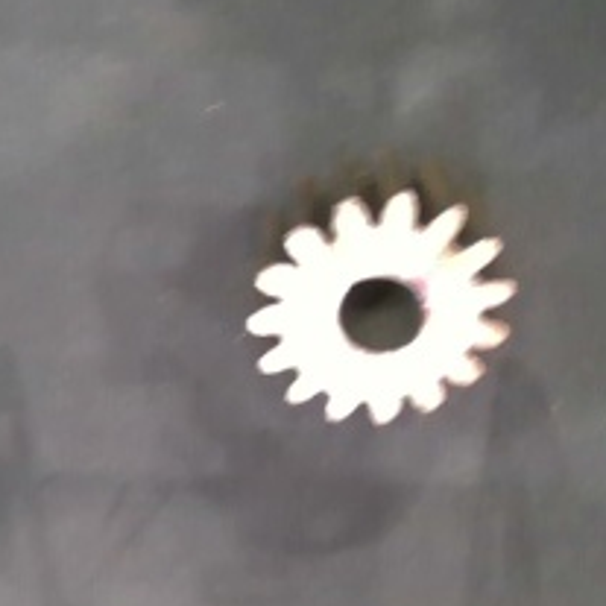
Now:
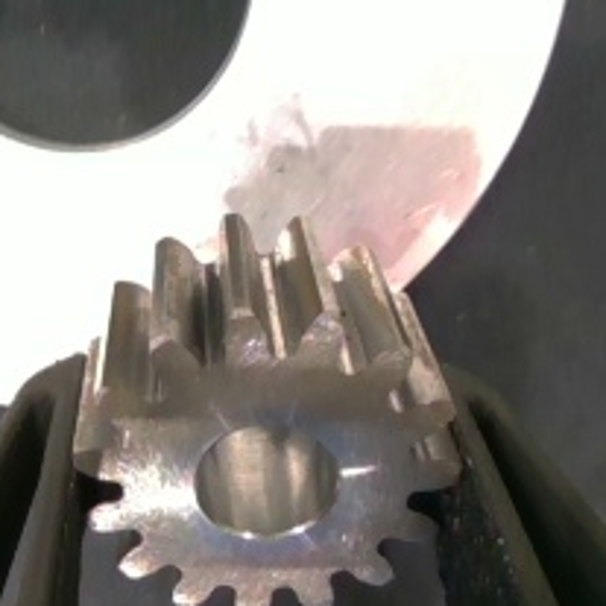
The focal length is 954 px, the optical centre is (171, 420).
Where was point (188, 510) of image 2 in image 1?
moved
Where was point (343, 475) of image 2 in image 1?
moved
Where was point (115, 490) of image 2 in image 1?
on the gripper
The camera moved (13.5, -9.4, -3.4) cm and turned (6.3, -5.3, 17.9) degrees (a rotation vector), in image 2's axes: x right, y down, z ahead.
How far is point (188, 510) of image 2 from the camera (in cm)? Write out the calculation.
Match in image 1: it moved, so can't triangulate
Depth ≈ 10.7 cm
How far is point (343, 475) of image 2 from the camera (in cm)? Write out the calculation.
Match in image 1: it moved, so can't triangulate
Depth ≈ 10.4 cm
